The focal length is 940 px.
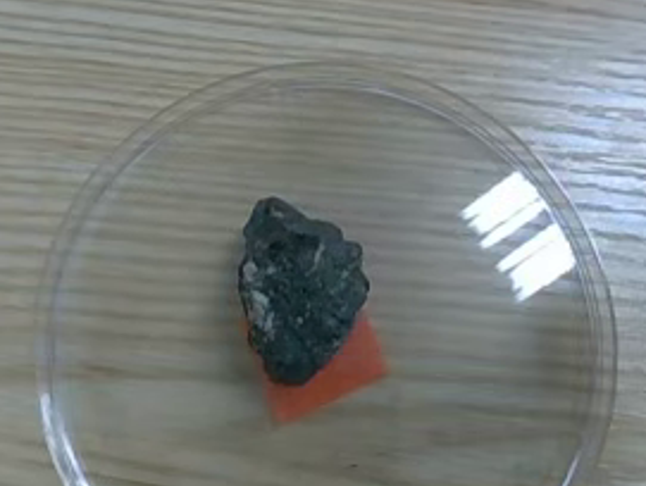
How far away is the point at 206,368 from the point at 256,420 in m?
0.012

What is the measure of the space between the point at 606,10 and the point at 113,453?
0.121 m

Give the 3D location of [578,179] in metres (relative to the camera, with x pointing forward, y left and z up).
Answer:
(0.171, -0.046, 0.012)

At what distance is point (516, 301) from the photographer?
16.6 cm

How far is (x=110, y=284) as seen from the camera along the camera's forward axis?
166mm

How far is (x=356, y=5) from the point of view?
178 millimetres

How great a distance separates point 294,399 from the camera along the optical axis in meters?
0.162

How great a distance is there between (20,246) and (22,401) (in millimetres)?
28

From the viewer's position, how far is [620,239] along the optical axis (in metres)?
0.169

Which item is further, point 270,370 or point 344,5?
point 344,5

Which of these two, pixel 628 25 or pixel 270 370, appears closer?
pixel 270 370

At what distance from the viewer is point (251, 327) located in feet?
0.516

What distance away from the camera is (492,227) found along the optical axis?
0.169 metres

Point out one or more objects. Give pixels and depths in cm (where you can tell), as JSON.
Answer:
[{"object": "clear petri dish", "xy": [549, 427]}, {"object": "dark grey mineral", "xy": [303, 287], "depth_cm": 15.6}]

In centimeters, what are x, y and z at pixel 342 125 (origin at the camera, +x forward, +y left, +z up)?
(17.3, -0.3, 2.2)

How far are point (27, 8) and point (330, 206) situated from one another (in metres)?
0.071

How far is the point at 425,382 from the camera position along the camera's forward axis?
0.163 meters
